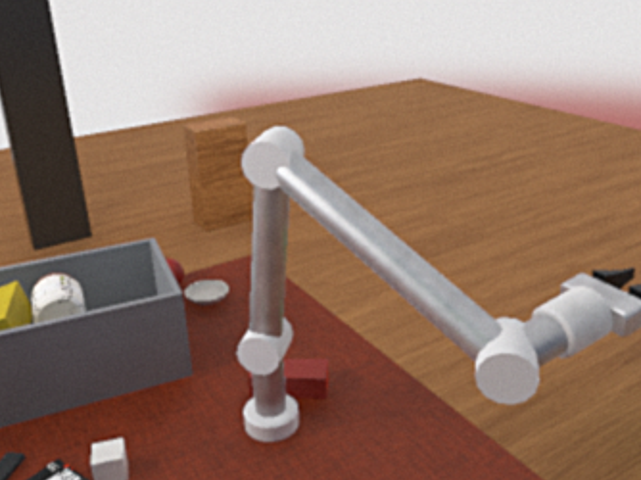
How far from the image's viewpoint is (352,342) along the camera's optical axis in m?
1.320

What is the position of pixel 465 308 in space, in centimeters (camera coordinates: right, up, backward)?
(16.4, -7.8, -76.3)

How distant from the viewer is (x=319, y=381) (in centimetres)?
115.0

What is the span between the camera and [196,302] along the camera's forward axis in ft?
4.754

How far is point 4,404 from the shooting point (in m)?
1.119

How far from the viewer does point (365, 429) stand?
3.590 feet

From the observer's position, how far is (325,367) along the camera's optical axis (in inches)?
46.23

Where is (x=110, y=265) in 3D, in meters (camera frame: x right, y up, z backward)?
(-0.422, -0.053, -1.364)

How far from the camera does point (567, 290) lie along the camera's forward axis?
0.836 m

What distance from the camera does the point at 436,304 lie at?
0.771 meters

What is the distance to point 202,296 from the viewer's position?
1.499 metres

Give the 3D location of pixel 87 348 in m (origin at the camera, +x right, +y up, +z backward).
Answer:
(-0.389, -0.182, -1.140)
